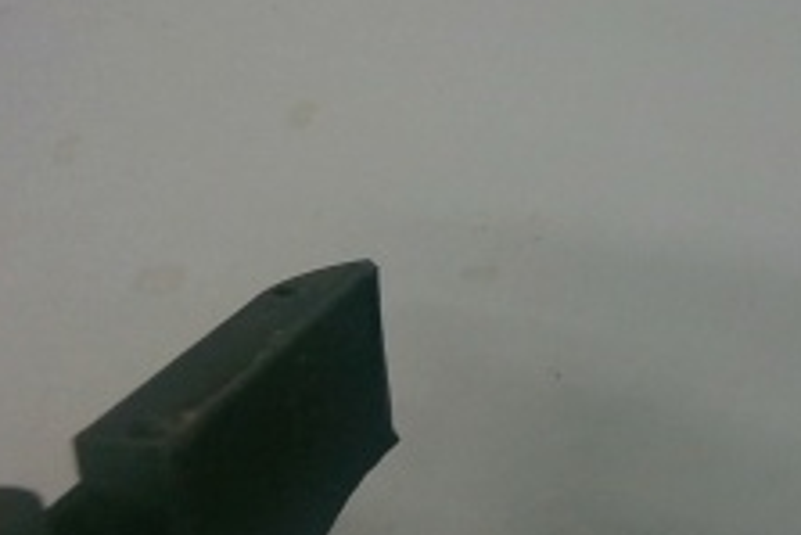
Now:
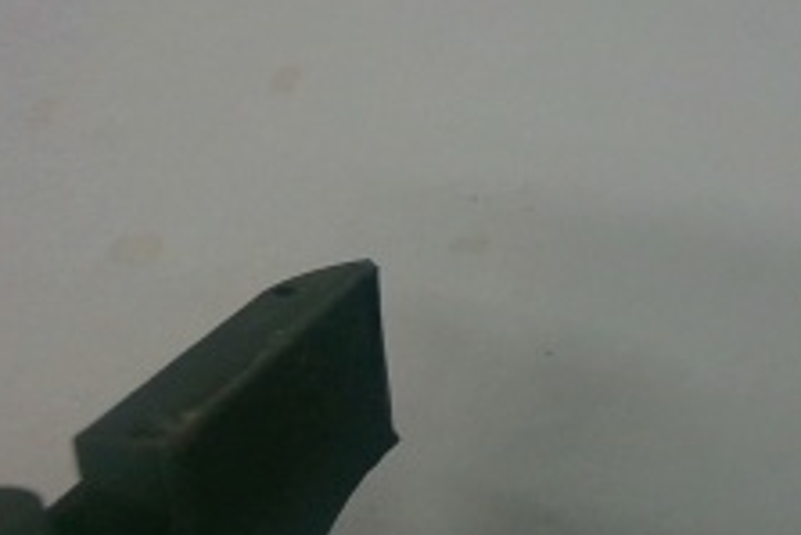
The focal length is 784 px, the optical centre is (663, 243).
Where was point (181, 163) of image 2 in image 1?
[202, 194]
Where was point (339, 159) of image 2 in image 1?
[354, 190]
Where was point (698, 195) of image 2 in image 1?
[698, 223]
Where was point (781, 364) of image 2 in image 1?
[778, 385]
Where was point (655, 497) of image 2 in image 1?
[658, 513]
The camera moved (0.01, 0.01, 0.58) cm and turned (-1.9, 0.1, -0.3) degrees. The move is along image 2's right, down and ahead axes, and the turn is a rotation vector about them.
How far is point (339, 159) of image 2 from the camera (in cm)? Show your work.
In image 1: (354, 190)
Lens distortion: small
With the camera's turn undone = (354, 190) rotated by (1.9, -0.1, 0.3) degrees = (352, 162)
Disparity in x = 352 - 339 = 13 px
Pixels from centre = 352 - 663 = -311 px
Depth = (focal length * move right - pixels from centre * move ahead) / disparity = (784 * 0.01 - (-311) * 0.58) / 13 = (7.84 - (-180.38)) / 13 = 188.22 / 13 = 14.5 cm
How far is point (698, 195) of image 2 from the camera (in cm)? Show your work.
In image 1: (698, 223)
Lens distortion: small
With the camera's turn undone = (698, 223) rotated by (1.9, -0.1, 0.3) degrees = (697, 197)
Disparity in y = 197 - 195 = 2 px, too small to triangulate
Depth by eye: about 13.4 cm
